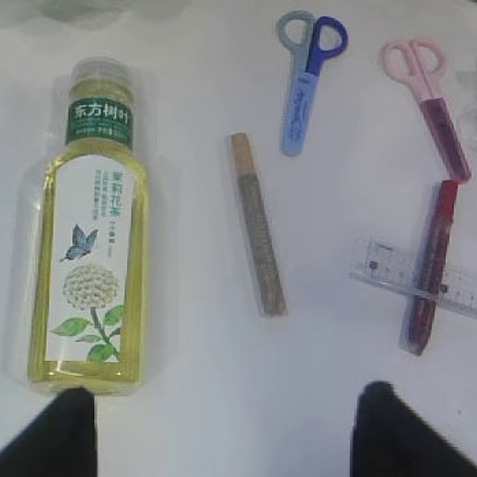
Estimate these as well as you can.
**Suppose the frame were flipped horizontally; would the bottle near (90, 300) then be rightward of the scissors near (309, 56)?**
Yes

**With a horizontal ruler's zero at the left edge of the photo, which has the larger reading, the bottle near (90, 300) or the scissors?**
The scissors

